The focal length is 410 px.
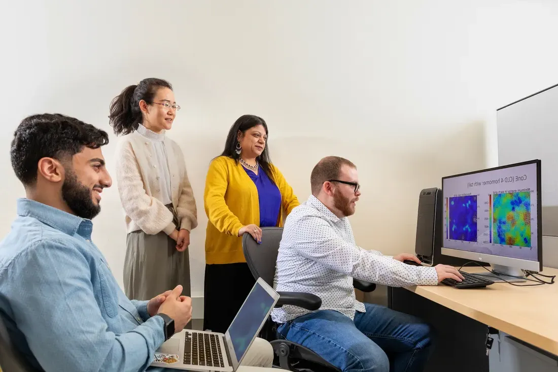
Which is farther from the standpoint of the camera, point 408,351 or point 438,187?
point 438,187

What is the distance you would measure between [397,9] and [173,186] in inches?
78.0

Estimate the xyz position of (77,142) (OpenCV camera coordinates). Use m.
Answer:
(-0.52, -0.11, 1.07)

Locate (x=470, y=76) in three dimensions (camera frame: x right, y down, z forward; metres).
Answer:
(1.37, -0.78, 2.95)

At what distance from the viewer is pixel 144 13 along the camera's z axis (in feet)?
8.66

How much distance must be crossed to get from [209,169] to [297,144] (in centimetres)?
66

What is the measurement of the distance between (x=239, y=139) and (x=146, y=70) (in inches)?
30.5

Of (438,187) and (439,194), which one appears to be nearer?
(439,194)

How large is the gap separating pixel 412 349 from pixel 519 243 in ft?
1.97

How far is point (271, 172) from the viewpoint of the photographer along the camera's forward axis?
2549mm

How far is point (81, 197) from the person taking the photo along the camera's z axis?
1.05 meters

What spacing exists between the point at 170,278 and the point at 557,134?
233 cm

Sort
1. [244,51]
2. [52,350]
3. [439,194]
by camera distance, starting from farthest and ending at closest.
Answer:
[244,51], [439,194], [52,350]

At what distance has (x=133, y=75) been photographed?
8.61 ft

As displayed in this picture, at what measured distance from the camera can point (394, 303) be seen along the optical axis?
2.19 meters

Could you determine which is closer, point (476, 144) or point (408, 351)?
point (408, 351)

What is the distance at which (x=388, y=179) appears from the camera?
2848 mm

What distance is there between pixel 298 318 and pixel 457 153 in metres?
1.89

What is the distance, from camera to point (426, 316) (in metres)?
2.18

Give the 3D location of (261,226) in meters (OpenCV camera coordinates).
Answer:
(-0.10, 0.23, 2.41)

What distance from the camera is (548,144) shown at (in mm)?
2453

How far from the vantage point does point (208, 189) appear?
236cm

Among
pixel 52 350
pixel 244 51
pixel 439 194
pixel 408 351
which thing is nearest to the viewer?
pixel 52 350
